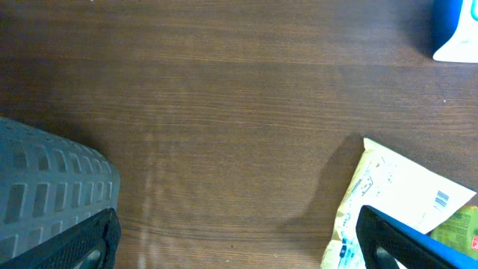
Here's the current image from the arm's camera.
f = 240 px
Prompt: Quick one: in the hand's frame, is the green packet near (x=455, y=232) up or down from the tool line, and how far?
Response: down by 15.9cm

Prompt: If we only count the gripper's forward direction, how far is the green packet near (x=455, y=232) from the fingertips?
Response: 13.6cm

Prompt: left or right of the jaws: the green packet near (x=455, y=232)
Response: right

